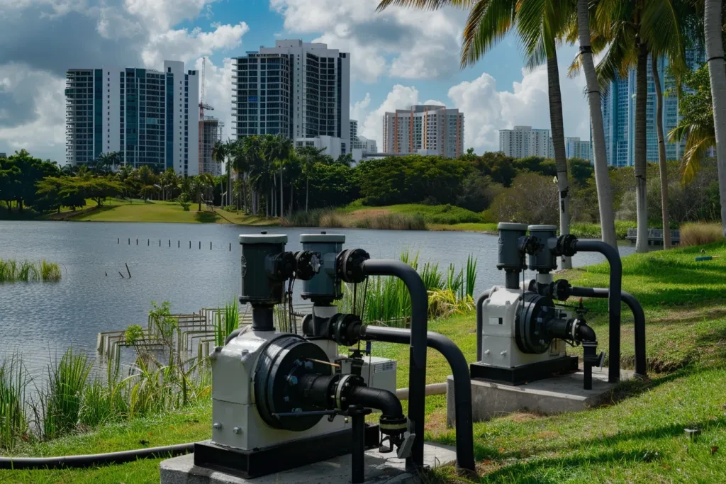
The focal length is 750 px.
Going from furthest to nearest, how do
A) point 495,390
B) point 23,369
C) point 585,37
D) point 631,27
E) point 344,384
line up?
point 631,27, point 585,37, point 23,369, point 495,390, point 344,384

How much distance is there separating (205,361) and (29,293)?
648 inches

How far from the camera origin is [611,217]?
16.8 m

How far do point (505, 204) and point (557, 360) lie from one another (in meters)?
67.2

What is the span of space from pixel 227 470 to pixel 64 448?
3145mm

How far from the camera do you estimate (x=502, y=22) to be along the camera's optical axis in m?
17.4

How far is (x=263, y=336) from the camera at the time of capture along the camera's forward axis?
4316 mm

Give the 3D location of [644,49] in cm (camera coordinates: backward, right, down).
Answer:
(-2278, 851, -581)

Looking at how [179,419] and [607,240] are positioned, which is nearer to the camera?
[179,419]

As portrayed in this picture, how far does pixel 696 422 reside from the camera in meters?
4.77

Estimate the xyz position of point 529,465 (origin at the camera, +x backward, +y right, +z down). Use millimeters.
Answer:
(-4387, 969, 1305)

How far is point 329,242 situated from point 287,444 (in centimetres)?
125

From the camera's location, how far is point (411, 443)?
4.17 metres

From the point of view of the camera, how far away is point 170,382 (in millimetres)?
9805

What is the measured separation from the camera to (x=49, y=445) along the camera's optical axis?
712cm

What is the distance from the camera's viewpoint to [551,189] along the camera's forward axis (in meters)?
65.9

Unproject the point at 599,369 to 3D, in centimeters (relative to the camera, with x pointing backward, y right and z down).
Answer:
(-769, 242, 130)

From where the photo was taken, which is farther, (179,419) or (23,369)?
(23,369)

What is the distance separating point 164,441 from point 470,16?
46.1 ft

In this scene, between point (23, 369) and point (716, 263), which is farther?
point (716, 263)

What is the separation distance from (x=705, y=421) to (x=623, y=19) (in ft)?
65.5

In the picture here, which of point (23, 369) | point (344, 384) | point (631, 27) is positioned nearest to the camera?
point (344, 384)

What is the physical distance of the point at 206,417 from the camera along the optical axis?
25.2 ft
